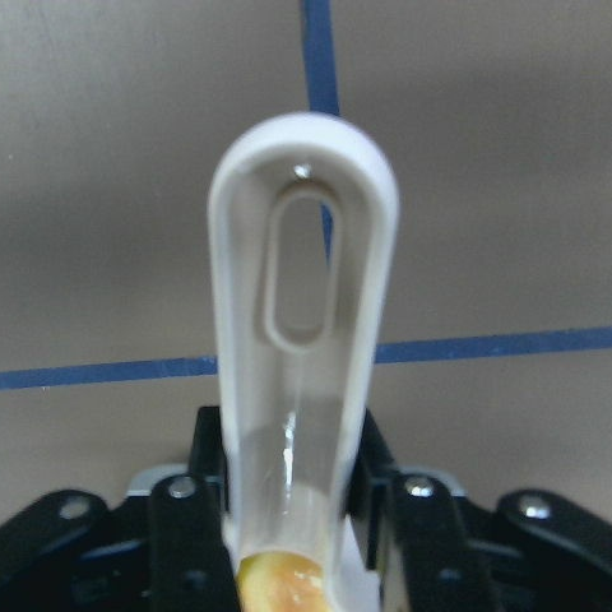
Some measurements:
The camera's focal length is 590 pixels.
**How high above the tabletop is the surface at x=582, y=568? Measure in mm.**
155

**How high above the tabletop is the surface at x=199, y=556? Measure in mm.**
165

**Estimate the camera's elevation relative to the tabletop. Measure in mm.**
226

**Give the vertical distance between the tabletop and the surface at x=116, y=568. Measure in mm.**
157

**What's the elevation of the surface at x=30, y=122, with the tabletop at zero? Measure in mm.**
0

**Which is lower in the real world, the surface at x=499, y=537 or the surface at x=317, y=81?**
surface at x=317, y=81

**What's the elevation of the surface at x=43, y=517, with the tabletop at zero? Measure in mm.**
159

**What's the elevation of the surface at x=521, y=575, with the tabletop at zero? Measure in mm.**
149

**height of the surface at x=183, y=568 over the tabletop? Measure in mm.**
168

